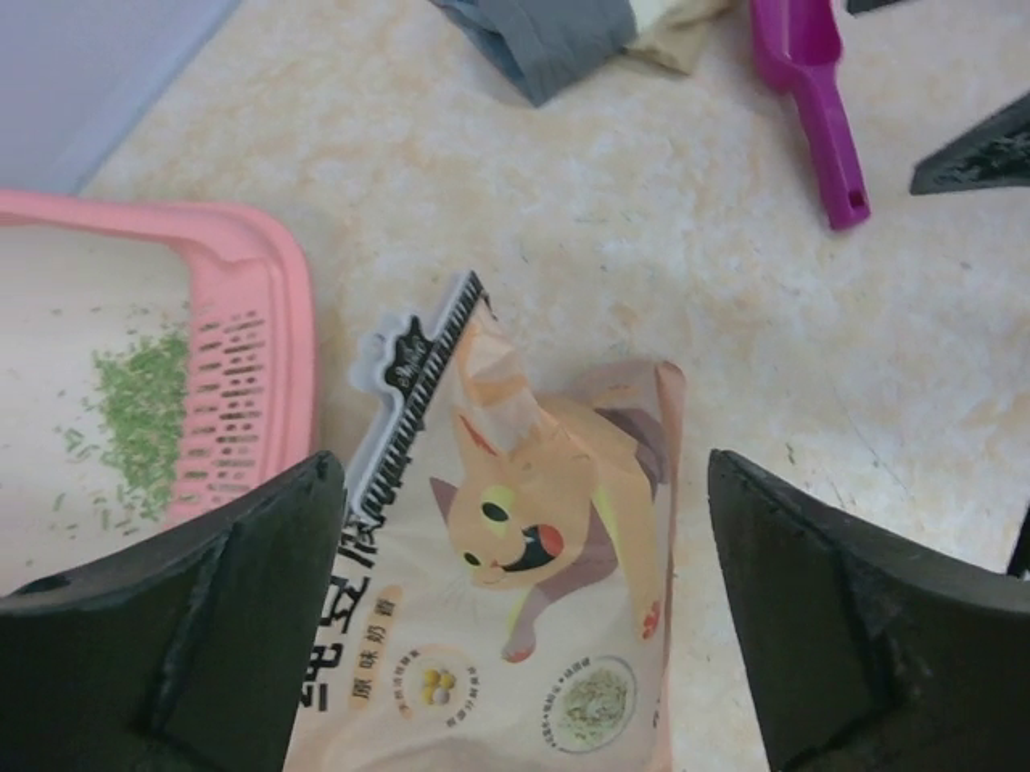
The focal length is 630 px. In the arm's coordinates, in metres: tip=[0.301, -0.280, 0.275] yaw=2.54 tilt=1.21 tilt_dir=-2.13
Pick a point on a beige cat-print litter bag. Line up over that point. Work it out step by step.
Beige cat-print litter bag: pixel (556, 555)
Spot straight below the gripper: (565, 538)
Gap right in the image ≈ -0.004 m
Gap up in the image ≈ -0.008 m
Image right, in the arm's axes = (cos(yaw), sin(yaw)) = (cos(2.54), sin(2.54)) = (-0.824, 0.566)
Image up, in the arm's axes = (-sin(yaw), cos(yaw)) = (-0.566, -0.824)
Move = gap right × image right + gap up × image up = -0.004 × (-0.824, 0.566) + (-0.008) × (-0.566, -0.824) = (0.008, 0.004) m
Goal = tip + move = (0.301, -0.280) + (0.008, 0.004) = (0.309, -0.276) m
Length of the move = √(0.008² + 0.004²) = 0.009 m
Lined up before moving (within 0.02 m)? 0.009 < 0.02, so yes
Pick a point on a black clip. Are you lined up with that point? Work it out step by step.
Black clip: pixel (416, 386)
Spot straight below the gripper: (565, 538)
Gap right in the image ≈ -0.069 m
Gap up in the image ≈ 0.071 m
Image right, in the arm's axes = (cos(yaw), sin(yaw)) = (cos(2.54), sin(2.54)) = (-0.824, 0.566)
Image up, in the arm's axes = (-sin(yaw), cos(yaw)) = (-0.566, -0.824)
Move = gap right × image right + gap up × image up = -0.069 × (-0.824, 0.566) + 0.071 × (-0.566, -0.824) = (0.017, -0.098) m
Goal = tip + move = (0.301, -0.280) + (0.017, -0.098) = (0.318, -0.378) m
Length of the move = √(0.017² + (-0.098)²) = 0.099 m
Lined up (within 0.02 m)? 0.099 ≥ 0.02, so no
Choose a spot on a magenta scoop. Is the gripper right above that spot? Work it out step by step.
Magenta scoop: pixel (813, 89)
Spot straight below the gripper: (565, 538)
Gap right in the image ≈ 0.175 m
Gap up in the image ≈ 0.309 m
Image right, in the arm's axes = (cos(yaw), sin(yaw)) = (cos(2.54), sin(2.54)) = (-0.824, 0.566)
Image up, in the arm's axes = (-sin(yaw), cos(yaw)) = (-0.566, -0.824)
Move = gap right × image right + gap up × image up = 0.175 × (-0.824, 0.566) + 0.309 × (-0.566, -0.824) = (-0.319, -0.156) m
Goal = tip + move = (0.301, -0.280) + (-0.319, -0.156) = (-0.018, -0.436) m
Length of the move = √((-0.319)² + (-0.156)²) = 0.355 m
Lined up (within 0.02 m)? 0.355 ≥ 0.02, so no
